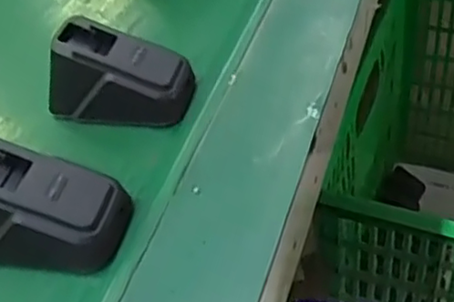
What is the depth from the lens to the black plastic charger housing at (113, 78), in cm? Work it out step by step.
Edges: (49, 75), (194, 75)
Real size across the line of sight: about 7.3 cm
Apparent size = 194 - 49 = 145 px
Focal length: about 650 px
Distance from the camera = focal length * real size / apparent size = 650 * 7.3 / 145 = 32.7 cm
